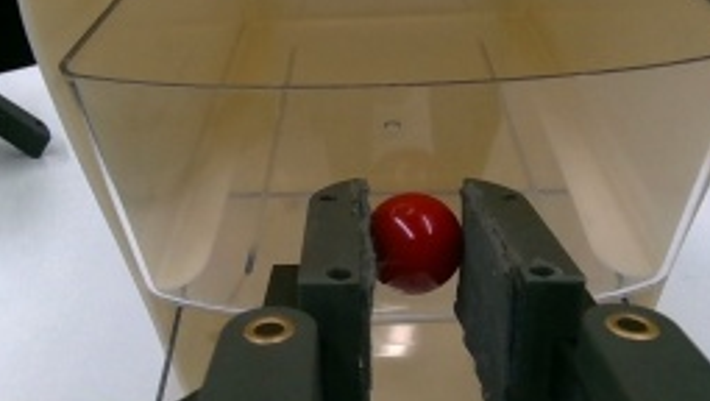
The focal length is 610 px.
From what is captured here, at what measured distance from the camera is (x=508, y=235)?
8.4 centimetres

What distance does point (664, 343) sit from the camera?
66 mm

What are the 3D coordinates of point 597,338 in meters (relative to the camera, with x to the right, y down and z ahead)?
(0.027, 0.015, 0.067)

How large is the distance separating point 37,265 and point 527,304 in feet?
0.946

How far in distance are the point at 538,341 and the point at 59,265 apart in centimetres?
28.1

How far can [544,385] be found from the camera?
7.8 cm

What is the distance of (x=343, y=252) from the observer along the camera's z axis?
0.081 m

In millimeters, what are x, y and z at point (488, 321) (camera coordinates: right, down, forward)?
(19, 17, 86)

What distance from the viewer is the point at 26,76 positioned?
45.2 centimetres

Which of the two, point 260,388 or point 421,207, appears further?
point 421,207

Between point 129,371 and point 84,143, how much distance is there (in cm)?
15.4

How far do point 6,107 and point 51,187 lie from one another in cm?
5.7

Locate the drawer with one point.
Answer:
(190, 174)

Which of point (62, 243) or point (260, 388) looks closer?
point (260, 388)

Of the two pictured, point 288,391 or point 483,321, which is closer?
point 288,391

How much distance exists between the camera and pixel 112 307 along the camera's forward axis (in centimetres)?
27.8

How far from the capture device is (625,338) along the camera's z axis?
0.067 m

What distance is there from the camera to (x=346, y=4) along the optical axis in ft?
1.076
